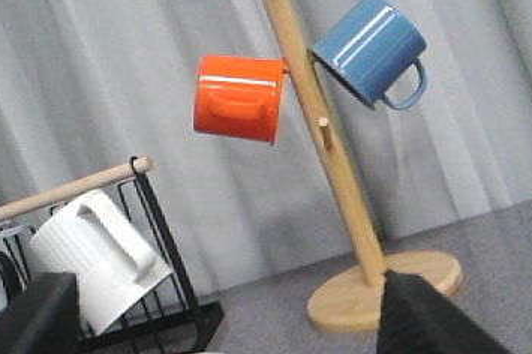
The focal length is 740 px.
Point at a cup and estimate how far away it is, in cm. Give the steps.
Location: (372, 44)
Edge pixels: (349, 89), (412, 25)
Apparent size = √((412 − 349)² + (89 − 25)²) = 90 px
Physical size ≈ 7.2 cm
Depth = focal length × physical size / apparent size = 740 × 7.2 / 90 = 59.2 cm
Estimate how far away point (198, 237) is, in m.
0.85
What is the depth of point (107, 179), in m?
0.68
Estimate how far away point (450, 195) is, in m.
0.77
